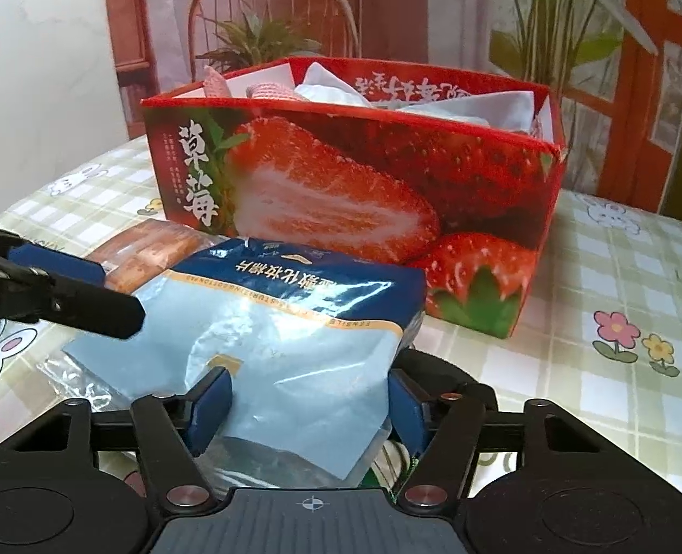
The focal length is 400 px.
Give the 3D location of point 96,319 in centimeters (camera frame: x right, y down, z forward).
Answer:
(-9.6, 1.7, 13.8)

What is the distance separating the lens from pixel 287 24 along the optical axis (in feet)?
2.01

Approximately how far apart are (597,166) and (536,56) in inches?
6.89

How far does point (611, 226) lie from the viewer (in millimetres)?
377

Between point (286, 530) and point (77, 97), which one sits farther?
point (77, 97)

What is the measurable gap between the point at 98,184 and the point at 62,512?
21.29 inches

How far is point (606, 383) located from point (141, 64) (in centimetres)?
109.7

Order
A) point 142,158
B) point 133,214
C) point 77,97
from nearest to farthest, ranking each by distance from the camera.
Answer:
point 133,214 → point 142,158 → point 77,97

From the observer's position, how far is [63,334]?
249mm

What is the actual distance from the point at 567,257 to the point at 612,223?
0.429ft

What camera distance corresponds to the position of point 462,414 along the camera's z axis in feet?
0.28

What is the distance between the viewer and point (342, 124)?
21.8 centimetres

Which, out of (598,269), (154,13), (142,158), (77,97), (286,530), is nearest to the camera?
(286,530)

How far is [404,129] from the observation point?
203mm

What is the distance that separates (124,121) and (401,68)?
944mm

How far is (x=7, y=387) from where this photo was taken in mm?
204

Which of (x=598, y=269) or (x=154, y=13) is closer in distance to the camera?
(x=598, y=269)

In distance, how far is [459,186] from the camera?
0.21 meters

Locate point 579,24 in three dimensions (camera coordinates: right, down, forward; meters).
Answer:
(0.325, -0.331, 0.389)

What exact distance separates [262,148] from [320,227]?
6.5 cm

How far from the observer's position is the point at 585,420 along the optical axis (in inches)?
7.57

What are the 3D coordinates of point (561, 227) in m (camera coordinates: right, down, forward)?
(0.226, -0.050, 0.368)

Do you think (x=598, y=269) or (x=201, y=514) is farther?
(x=598, y=269)
